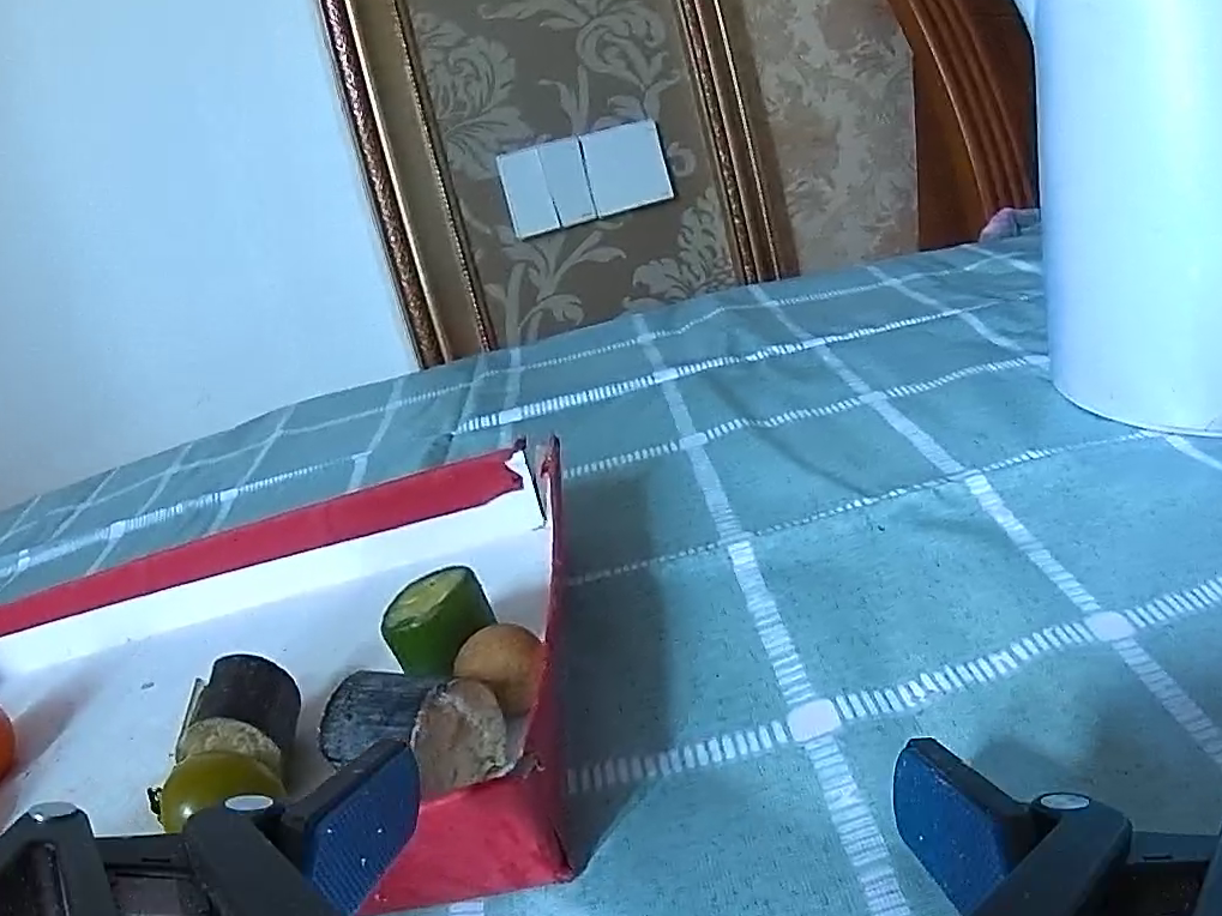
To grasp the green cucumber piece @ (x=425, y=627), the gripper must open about 0.032 m.
